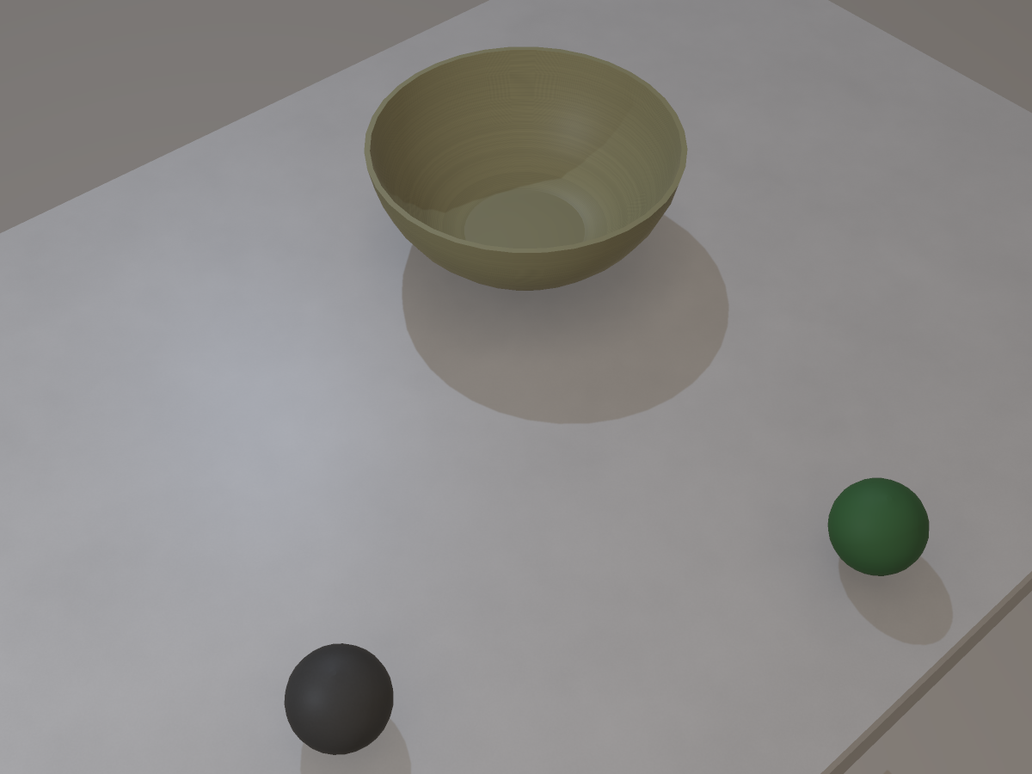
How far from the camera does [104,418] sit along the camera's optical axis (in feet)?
2.013

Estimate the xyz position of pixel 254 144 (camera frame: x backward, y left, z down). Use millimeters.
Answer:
(-750, 157, -146)

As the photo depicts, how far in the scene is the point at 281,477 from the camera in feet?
1.939

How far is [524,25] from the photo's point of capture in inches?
32.72

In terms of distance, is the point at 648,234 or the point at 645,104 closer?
the point at 648,234

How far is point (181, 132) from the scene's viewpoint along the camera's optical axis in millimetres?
1906

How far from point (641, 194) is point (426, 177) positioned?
0.120 meters

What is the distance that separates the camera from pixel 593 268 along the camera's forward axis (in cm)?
62.3

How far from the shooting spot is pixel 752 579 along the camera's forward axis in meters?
0.556

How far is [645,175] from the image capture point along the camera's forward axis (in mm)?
686

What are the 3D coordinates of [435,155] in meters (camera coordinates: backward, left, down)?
(-0.706, 0.045, -0.131)

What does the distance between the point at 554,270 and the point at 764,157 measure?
201mm

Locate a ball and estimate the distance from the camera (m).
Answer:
[339, 698], 0.474 m

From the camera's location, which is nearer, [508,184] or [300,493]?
[300,493]

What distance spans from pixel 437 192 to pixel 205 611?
0.276 meters

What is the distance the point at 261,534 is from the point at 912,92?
0.493 metres

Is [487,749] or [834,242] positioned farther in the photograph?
[834,242]

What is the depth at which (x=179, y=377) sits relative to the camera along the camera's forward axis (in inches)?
24.83
